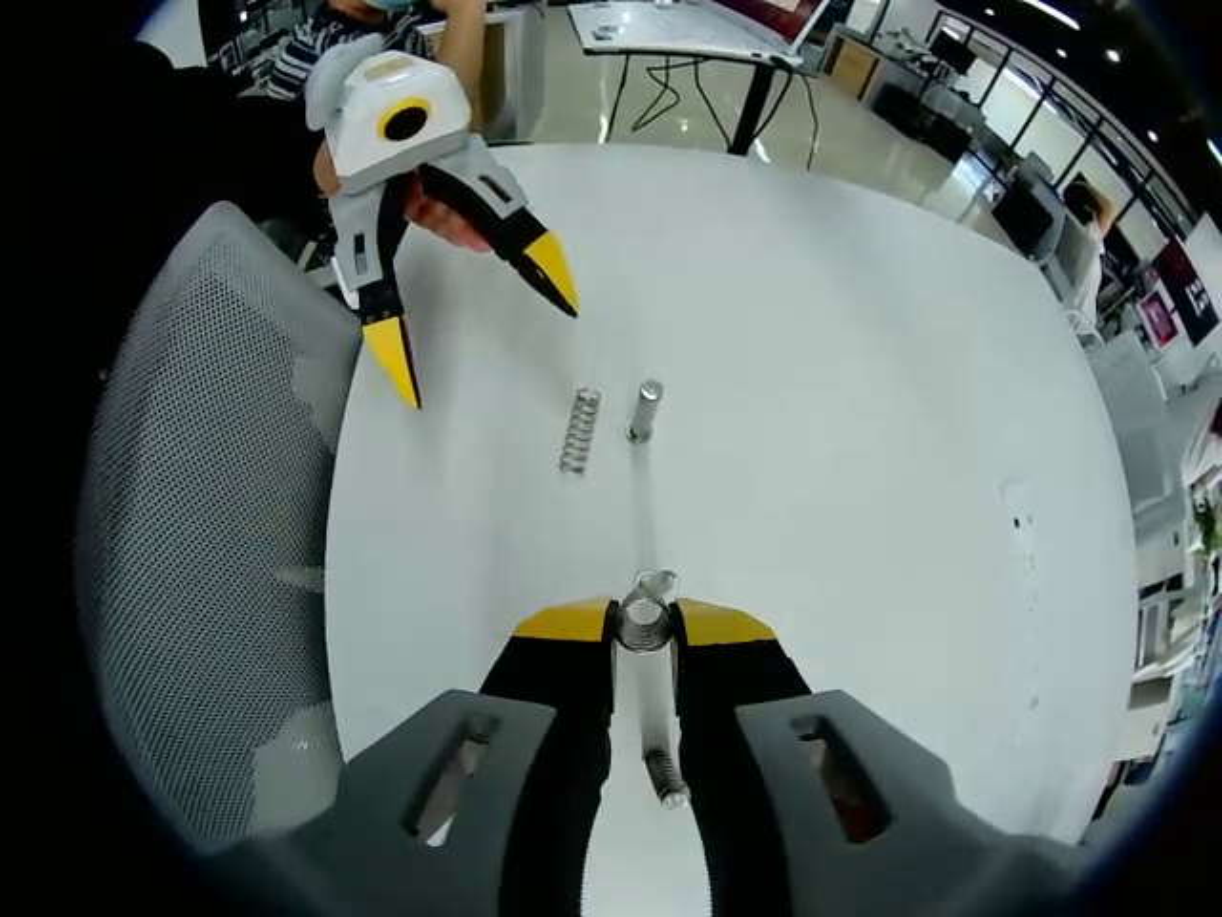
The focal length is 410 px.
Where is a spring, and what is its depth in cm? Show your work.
Position in the image: (579, 438)
Opposite edges: (571, 472), (589, 390)
Size in the image = √((589 − 571)² + (472 − 390)²) = 84 px
Actual size ≈ 5.6 cm
Depth = focal length × actual size ÷ size in the image = 410 × 5.6 ÷ 84 = 27.3 cm
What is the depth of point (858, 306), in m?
0.345
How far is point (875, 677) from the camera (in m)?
0.206
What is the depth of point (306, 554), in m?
0.215
